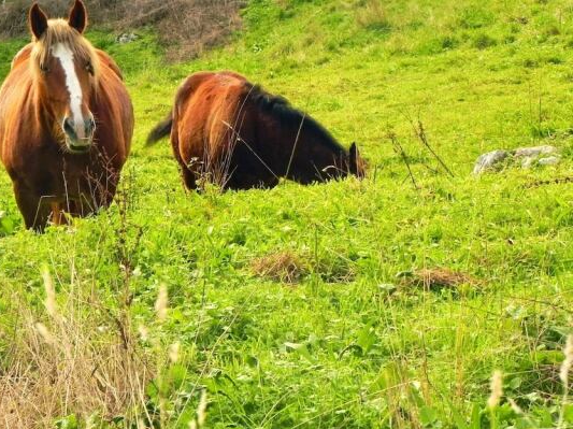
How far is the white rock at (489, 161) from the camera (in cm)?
1750.0
